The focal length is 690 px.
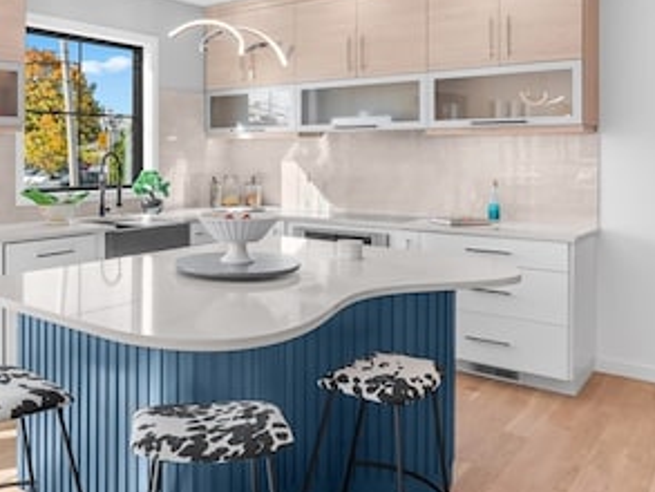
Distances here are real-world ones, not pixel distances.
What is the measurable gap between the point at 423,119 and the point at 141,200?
197 centimetres

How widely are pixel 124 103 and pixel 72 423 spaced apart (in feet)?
10.6

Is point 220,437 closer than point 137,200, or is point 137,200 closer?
point 220,437

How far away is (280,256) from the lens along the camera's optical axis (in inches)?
113

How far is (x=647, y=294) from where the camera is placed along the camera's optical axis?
171 inches

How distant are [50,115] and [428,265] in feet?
9.51

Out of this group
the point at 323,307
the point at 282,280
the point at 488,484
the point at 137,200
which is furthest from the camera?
the point at 137,200

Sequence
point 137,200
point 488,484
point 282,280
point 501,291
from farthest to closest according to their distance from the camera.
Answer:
point 137,200 > point 501,291 > point 488,484 > point 282,280

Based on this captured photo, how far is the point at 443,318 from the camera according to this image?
2783mm

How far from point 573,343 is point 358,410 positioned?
1.77 m

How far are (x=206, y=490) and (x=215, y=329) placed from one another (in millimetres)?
579

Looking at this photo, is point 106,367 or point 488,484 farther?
point 488,484

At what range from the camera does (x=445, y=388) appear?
2.89 m

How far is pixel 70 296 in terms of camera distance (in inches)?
79.7

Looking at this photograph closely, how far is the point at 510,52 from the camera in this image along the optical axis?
4171 mm

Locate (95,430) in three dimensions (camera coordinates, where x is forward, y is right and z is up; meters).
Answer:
(2.17, -0.74, -0.58)

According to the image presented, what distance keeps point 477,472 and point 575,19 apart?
246cm

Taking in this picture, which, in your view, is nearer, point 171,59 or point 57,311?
point 57,311

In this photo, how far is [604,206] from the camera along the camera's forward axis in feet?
14.5

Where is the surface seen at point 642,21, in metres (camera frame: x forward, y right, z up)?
(4.17, 1.77, 1.30)

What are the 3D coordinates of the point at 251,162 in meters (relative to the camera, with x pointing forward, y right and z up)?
(5.63, -0.64, 0.69)

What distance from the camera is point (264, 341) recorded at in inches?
67.1

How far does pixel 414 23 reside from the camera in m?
4.47
